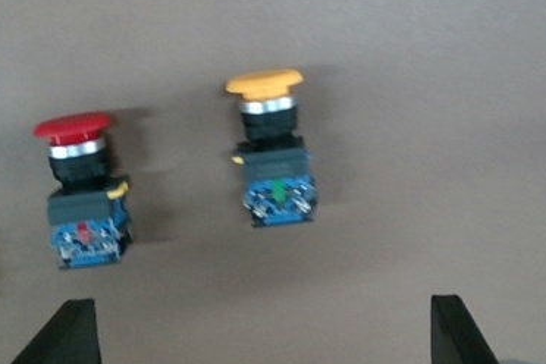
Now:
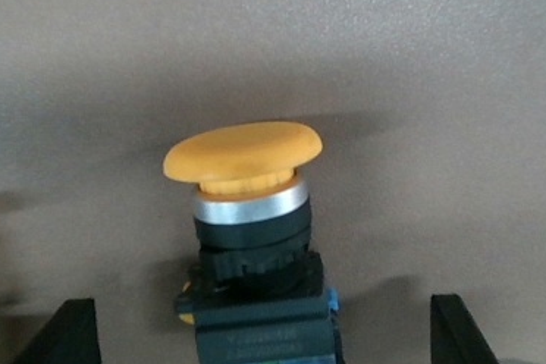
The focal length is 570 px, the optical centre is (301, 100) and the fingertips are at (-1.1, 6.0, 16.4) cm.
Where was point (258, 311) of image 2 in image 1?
[271, 155]
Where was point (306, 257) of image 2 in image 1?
[294, 134]
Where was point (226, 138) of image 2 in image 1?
[255, 74]
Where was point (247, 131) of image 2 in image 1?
[265, 71]
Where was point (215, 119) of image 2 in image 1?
[248, 66]
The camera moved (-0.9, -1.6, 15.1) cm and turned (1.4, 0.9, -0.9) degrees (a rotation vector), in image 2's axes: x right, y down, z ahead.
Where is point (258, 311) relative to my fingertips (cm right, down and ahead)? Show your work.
In image 1: (271, 155)
Lens distortion: small
With the camera's turn undone = (271, 155) rotated by (-1.4, -0.9, 0.9) degrees = (261, 169)
Disparity in y = 169 − 311 = -142 px
Pixels from centre = 169 − 100 = 69 px
Depth = (focal length × move down − pixels from centre × move ahead) / disparity = (570 × (-1.6) − 69 × 15.1) / (-142) = (-912 − 1041.9) / (-142) = -1953.9 / (-142) = 13.8 cm
Right of the camera = (x − centre x) × depth / focal length = (258 − 301) × 13.8 / 570 = -1.0 cm
Down from the camera = (y − centre y) × depth / focal length = (311 − 100) × 13.8 / 570 = 5.1 cm
Offset = (right, down, depth) − fingertips = (-1.0, 5.1, 13.8) − (-1.1, 6.0, 16.4) = (0.1, -0.9, -2.6) cm
Between the fingers? maybe
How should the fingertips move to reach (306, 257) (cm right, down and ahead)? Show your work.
In image 1: (294, 134)
Lens distortion: small
With the camera's turn undone = (294, 134) rotated by (-1.4, -0.9, 0.9) degrees = (284, 148)
Disparity in y = 148 − 257 = -109 px
Pixels from centre = 148 − 100 = 48 px
Depth = (focal length × move down − pixels from centre × move ahead) / disparity = (570 × (-1.6) − 48 × 15.1) / (-109) = (-912 − 724.8) / (-109) = -1636.8 / (-109) = 15.0 cm
Right of the camera = (x − centre x) × depth / focal length = (306 − 301) × 15.0 / 570 = 0.1 cm
Down from the camera = (y − centre y) × depth / focal length = (257 − 100) × 15.0 / 570 = 4.1 cm
Offset = (right, down, depth) − fingertips = (0.1, 4.1, 15.0) − (-1.1, 6.0, 16.4) = (1.2, -1.9, -1.4) cm
Between the fingers? no
